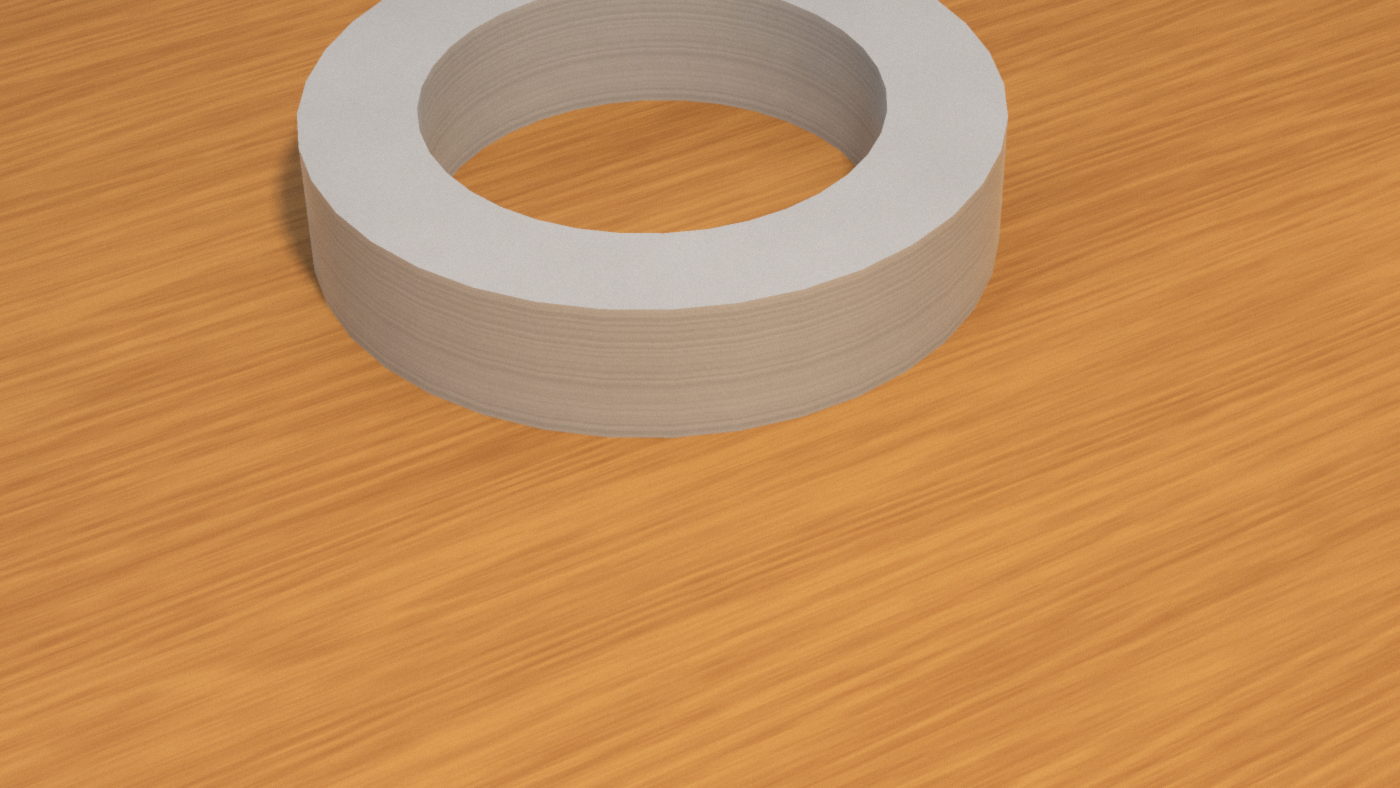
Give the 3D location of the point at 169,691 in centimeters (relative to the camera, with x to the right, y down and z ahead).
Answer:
(-7.1, 4.0, 34.8)

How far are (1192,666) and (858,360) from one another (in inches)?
2.87

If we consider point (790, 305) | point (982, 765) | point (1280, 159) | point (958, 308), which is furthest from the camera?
point (1280, 159)

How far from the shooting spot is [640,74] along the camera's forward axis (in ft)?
1.507

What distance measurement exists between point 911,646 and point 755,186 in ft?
0.374

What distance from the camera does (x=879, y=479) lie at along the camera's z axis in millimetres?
380

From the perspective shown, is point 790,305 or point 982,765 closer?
point 982,765

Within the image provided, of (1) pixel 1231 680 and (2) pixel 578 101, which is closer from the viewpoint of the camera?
(1) pixel 1231 680

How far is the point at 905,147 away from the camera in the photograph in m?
0.406

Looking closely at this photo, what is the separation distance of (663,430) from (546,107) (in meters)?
0.092

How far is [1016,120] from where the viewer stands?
456mm

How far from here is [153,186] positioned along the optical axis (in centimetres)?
44.3

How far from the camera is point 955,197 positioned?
0.395m

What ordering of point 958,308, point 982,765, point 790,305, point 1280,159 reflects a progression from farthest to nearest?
1. point 1280,159
2. point 958,308
3. point 790,305
4. point 982,765

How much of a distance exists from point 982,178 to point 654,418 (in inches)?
2.51

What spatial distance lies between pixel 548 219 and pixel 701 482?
0.239 feet

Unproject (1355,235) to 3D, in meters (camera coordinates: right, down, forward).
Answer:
(0.108, -0.026, 0.427)

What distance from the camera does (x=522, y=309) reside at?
37.7cm

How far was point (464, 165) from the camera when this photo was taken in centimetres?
44.7

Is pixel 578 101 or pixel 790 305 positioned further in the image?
pixel 578 101

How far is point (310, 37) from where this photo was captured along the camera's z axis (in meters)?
0.481

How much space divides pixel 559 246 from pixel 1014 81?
0.383 feet

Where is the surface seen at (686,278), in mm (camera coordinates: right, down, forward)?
(-2, -17, 379)
